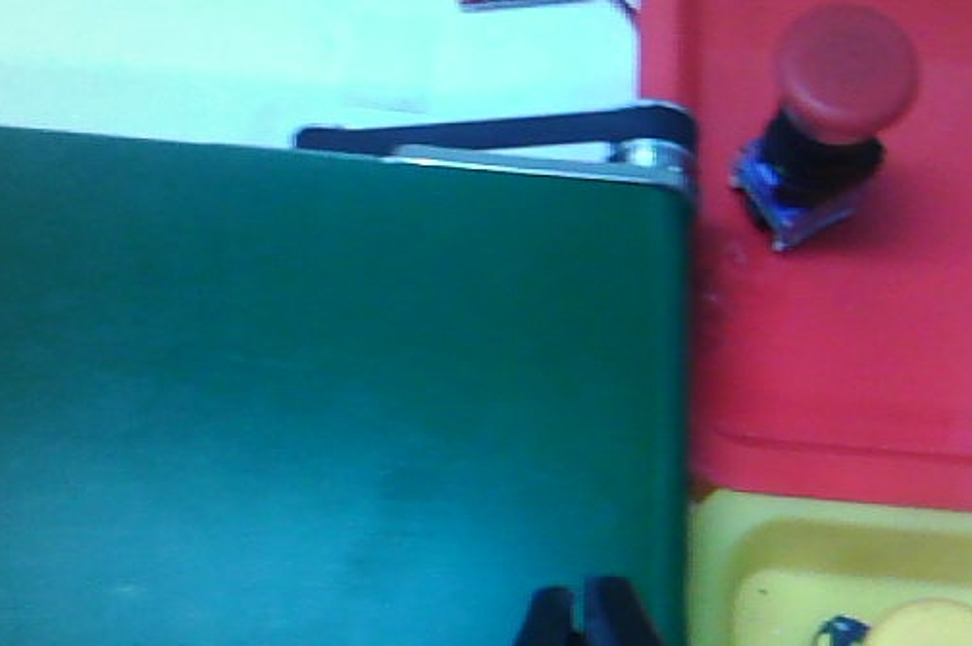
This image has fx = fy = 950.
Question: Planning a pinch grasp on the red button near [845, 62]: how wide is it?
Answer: roughly 3.7 cm

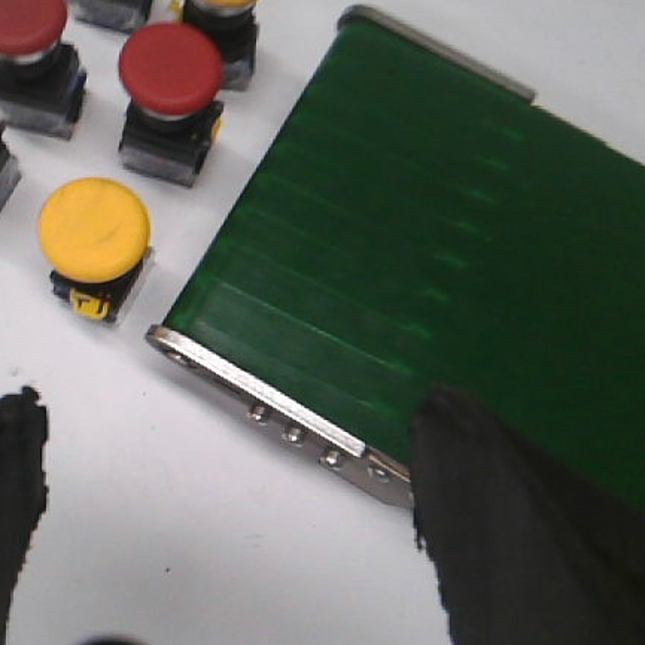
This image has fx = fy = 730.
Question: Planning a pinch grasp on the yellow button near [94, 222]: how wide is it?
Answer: roughly 3.7 cm

